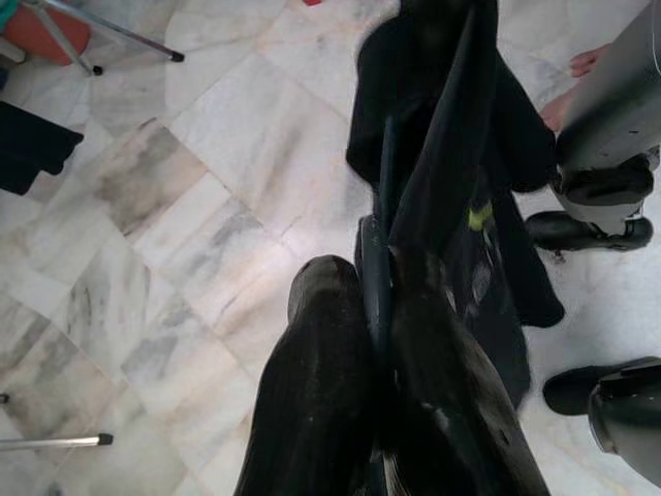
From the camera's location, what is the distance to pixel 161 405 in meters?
1.05

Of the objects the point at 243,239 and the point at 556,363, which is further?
the point at 243,239

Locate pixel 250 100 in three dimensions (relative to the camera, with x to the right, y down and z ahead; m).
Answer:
(-0.225, -0.390, 1.120)

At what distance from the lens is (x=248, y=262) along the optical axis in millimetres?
1025

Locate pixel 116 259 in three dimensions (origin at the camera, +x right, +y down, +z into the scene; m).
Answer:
(-0.631, 0.041, 1.202)

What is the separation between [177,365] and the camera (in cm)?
104.9

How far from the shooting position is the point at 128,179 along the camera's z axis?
1245 millimetres

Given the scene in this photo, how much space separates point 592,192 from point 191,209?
96.0cm

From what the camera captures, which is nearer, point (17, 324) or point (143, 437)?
point (143, 437)

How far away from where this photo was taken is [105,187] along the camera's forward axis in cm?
127.9

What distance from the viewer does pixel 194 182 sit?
1141 mm

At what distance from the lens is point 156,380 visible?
106.6 cm

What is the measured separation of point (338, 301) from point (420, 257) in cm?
2.1

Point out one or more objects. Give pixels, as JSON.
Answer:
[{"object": "dark hanger", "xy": [384, 186]}]

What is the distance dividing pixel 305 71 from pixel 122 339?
86.9 cm

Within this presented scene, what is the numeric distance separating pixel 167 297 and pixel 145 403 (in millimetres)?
277

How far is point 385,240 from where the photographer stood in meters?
0.09
